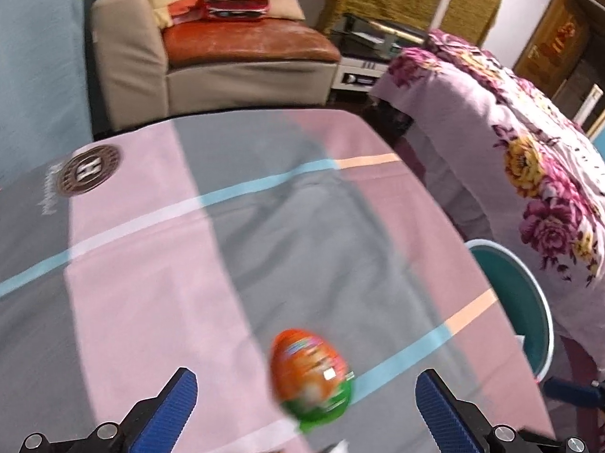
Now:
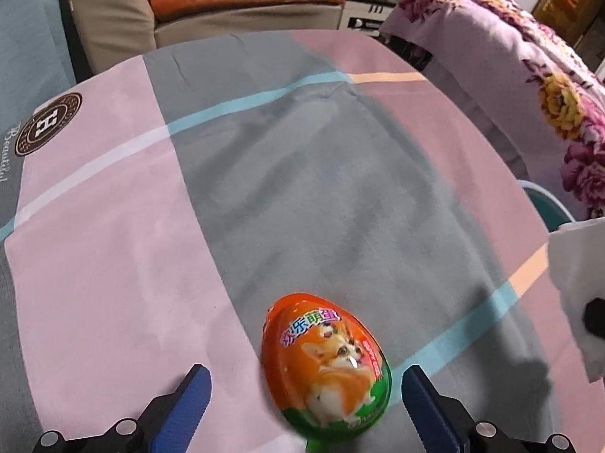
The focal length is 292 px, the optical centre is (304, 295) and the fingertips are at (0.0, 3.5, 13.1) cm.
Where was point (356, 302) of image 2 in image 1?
[331, 336]
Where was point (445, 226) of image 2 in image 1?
[396, 286]
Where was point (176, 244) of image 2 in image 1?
[211, 292]
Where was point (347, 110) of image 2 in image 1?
[332, 195]
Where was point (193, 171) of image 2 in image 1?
[222, 241]
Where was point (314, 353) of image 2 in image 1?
[301, 365]
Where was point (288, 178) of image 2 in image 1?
[289, 249]
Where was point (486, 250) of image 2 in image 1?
[428, 302]
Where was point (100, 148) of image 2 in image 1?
[144, 207]
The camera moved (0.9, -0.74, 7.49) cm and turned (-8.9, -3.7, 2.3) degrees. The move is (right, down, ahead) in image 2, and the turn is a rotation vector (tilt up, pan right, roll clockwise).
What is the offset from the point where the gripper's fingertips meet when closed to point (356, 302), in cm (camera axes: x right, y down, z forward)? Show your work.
Match in image 1: (331, 336)
Lens distortion: small
With the camera's turn undone = (331, 336) rotated by (8.9, 3.7, -2.3) degrees = (351, 289)
Disparity in y = 289 - 302 = -13 px
Pixels from centre = 289 - 295 = -6 px
Depth = (focal length · move down - pixels from centre · move ahead) / disparity = (292 · (-0.74) - (-6) · 7.49) / (-13) = (-216.08 - (-44.94)) / (-13) = -171.14 / (-13) = 13.2 cm
Right of the camera = (x - centre x) · depth / focal length = (356 - 304) · 13.2 / 292 = 2.4 cm
Down from the camera = (y - centre y) · depth / focal length = (302 - 295) · 13.2 / 292 = 0.3 cm
Offset = (right, down, depth) - fingertips = (2.4, 0.3, 13.2) - (0.0, 3.5, 13.1) = (2.4, -3.2, 0.1) cm
Is that point where the fingertips would close? no
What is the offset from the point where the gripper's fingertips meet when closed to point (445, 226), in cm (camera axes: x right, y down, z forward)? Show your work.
Match in image 1: (396, 286)
Lens distortion: too large to triangulate
Estimated depth ≈ 15.9 cm
Right of the camera ≈ 8.6 cm
Down from the camera ≈ -4.1 cm
Offset = (right, down, depth) - fingertips = (8.6, -4.1, 15.9) - (0.0, 3.5, 13.1) = (8.6, -7.6, 2.8) cm
Is that point where the fingertips would close? no
